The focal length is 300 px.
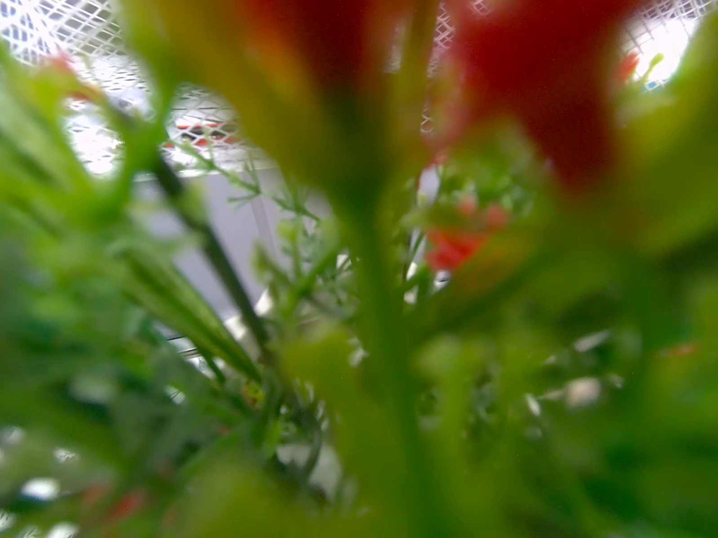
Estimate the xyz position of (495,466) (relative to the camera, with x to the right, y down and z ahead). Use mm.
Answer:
(34, 46, 75)

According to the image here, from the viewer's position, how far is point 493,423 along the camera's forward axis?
0.347 feet

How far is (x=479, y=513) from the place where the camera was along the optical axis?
7.3 cm

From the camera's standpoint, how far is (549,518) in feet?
0.196

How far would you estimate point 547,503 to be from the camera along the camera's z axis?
0.117 metres

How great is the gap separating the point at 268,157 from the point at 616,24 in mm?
63

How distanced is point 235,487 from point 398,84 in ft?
0.286

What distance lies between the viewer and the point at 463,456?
0.074 m

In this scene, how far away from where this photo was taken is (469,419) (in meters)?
0.077

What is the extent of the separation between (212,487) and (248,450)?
1.7 centimetres

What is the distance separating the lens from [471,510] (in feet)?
0.238

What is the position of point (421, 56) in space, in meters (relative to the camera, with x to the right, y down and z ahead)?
(0.011, -0.036, 0.054)

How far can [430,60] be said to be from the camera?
0.057 meters

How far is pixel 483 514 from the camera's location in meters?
0.073

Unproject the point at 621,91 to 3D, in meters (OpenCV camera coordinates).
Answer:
(0.046, -0.029, 0.052)
